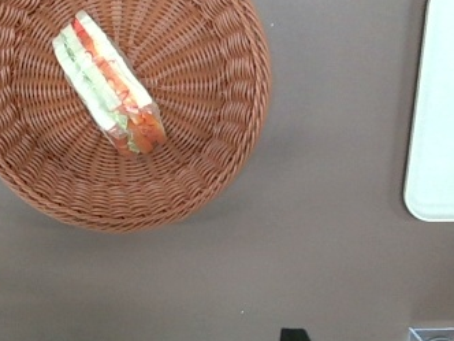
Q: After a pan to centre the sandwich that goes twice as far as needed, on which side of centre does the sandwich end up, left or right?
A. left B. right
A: B
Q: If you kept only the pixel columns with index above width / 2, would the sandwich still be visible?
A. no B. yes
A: A
